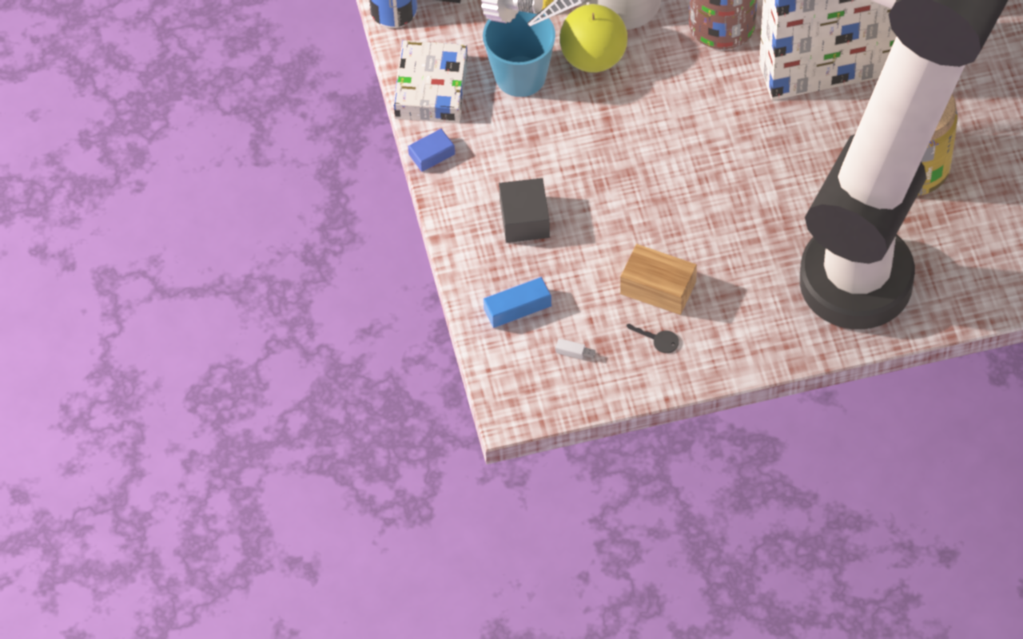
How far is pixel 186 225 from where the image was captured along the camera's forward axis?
464.2cm

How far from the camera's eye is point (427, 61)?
3740mm

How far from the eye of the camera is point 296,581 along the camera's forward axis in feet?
14.285

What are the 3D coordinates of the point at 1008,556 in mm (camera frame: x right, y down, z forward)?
(633, 302, 4348)

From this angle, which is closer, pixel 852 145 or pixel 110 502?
pixel 852 145

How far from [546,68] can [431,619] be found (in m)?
0.900

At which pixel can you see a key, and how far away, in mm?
(659, 339), 3577 mm

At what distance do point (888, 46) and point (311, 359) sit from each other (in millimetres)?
1122

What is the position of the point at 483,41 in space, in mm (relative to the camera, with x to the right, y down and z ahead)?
(-30, -300, 3692)

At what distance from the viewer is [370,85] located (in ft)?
15.607

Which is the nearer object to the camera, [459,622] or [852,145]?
[852,145]

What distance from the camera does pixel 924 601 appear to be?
4317mm

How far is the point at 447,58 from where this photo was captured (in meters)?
3.741

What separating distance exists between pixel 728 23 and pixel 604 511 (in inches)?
34.93

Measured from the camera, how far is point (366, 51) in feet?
15.709

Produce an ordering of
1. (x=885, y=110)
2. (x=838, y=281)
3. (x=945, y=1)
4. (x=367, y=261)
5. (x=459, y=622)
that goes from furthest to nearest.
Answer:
(x=367, y=261)
(x=459, y=622)
(x=838, y=281)
(x=885, y=110)
(x=945, y=1)

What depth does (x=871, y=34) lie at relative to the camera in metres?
3.674

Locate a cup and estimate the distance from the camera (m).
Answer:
[519,53], 3.767 m

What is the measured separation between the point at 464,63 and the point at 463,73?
14 millimetres
